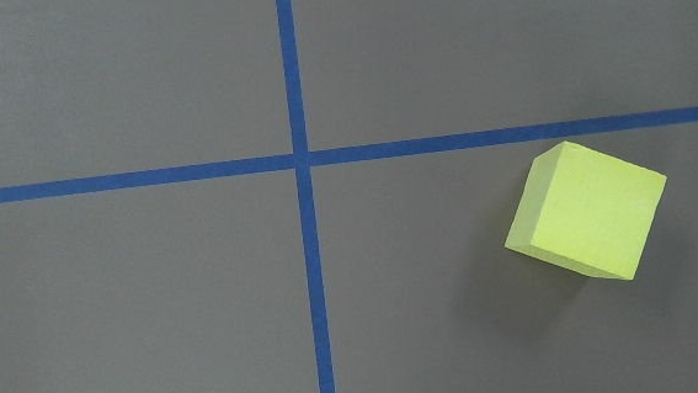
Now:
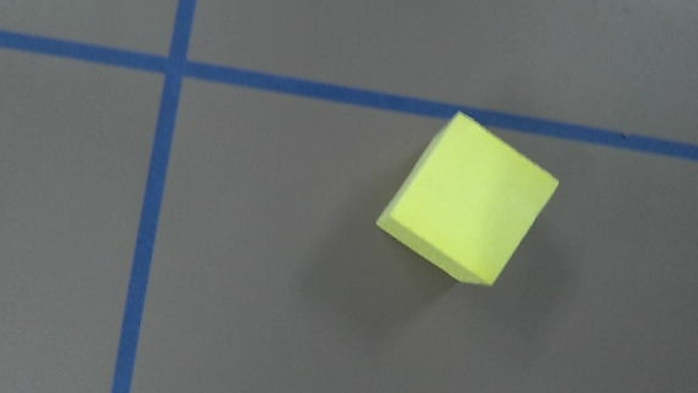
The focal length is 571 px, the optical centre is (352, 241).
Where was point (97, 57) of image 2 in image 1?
[237, 170]
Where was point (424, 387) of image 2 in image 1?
[582, 374]
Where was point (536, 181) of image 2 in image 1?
[646, 181]
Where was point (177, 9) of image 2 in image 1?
[290, 112]
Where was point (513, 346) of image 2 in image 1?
[651, 320]
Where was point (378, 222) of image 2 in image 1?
[507, 244]
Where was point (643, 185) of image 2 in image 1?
out of view
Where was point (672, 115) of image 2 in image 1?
out of view
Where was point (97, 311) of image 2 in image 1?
[293, 378]
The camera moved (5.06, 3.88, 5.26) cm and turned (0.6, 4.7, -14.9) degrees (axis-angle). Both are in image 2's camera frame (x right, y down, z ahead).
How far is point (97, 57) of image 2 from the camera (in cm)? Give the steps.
Match in image 1: (237, 170)
Lens distortion: small
Corrected for the turn = (237, 170) rotated by (-0.6, -4.7, 14.9) degrees = (210, 141)
Shift in x = 210 - 97 = 113 px
Pixels from centre = 210 - 352 = -142 px
Depth = (focal length × move right - pixels from centre × move ahead) / shift = (571 × 5.06 - (-142) × 5.26) / 113 = (2889.26 - (-746.92)) / 113 = 3636.18 / 113 = 32.2 cm
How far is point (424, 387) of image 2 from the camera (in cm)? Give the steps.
Match in image 1: (582, 374)
Lens distortion: small
Corrected for the turn = (582, 374) rotated by (-0.6, -4.7, 14.9) degrees = (489, 424)
Shift in x = 489 - 424 = 65 px
Pixels from centre = 489 - 352 = 137 px
Depth = (focal length × move right - pixels from centre × move ahead) / shift = (571 × 5.06 - 137 × 5.26) / 65 = (2889.26 - 720.62) / 65 = 2168.64 / 65 = 33.4 cm
